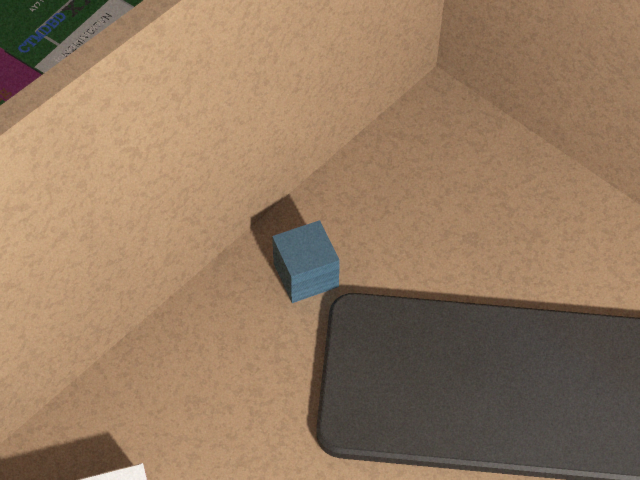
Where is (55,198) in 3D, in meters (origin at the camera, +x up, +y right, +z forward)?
(0.015, -0.093, 0.470)

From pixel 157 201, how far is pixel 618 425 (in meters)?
0.21

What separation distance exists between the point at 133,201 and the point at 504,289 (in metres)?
0.17

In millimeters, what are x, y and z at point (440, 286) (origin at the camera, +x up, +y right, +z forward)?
(-21, 53, 589)

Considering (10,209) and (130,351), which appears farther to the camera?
(130,351)

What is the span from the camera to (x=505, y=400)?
1.803 ft

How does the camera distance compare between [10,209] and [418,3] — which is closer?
[10,209]

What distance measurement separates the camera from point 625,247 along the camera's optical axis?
601 millimetres

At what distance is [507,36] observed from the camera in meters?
0.60

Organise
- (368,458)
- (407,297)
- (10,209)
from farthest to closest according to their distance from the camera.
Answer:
(407,297) → (368,458) → (10,209)

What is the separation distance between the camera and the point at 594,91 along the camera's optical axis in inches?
23.02

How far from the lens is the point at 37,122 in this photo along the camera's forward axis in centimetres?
43.5

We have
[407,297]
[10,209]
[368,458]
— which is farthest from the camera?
[407,297]

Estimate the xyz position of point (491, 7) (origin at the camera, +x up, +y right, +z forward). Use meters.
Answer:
(0.105, 0.077, 0.598)

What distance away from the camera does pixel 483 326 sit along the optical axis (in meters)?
0.57

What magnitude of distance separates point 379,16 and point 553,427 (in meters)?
0.19

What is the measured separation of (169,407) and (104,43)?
0.576ft

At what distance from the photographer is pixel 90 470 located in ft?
1.77

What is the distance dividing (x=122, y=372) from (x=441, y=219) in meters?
0.16

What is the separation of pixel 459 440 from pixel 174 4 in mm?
211

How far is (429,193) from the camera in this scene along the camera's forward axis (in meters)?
0.62

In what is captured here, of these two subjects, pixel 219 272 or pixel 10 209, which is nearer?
pixel 10 209

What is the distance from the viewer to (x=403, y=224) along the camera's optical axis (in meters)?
0.61
